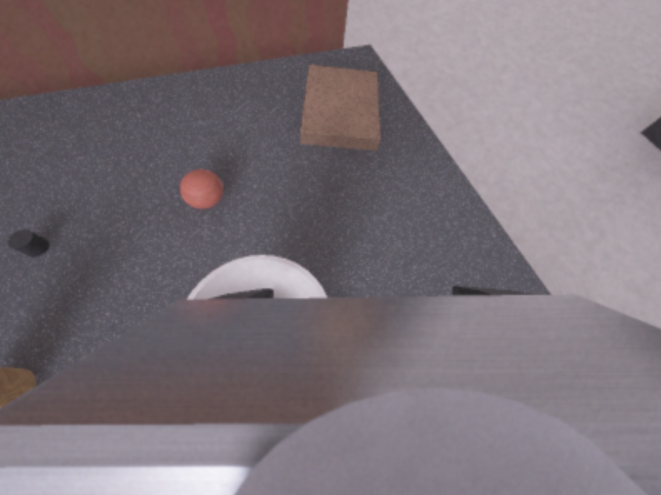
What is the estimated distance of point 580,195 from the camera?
150.8 cm

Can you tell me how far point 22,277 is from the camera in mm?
275

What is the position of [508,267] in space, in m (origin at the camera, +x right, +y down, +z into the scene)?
(0.188, 0.017, 0.314)

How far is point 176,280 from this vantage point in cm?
28.3

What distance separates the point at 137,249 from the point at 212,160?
0.405ft

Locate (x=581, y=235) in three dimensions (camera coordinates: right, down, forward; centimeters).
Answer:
(121.0, -7.2, 140.8)

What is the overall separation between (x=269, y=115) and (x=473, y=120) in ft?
5.58

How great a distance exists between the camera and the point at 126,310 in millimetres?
270

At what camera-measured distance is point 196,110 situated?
370 millimetres

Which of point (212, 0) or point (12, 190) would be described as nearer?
point (12, 190)

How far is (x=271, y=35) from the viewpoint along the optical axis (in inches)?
19.89

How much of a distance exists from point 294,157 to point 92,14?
0.37 m

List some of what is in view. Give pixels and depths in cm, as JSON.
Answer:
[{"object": "cap", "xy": [29, 244], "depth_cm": 26.8}, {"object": "ball", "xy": [201, 189], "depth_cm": 28.3}, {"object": "box", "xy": [341, 109], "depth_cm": 36.1}]

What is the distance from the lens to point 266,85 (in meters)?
0.40

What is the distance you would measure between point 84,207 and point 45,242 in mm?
45

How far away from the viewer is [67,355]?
0.832ft
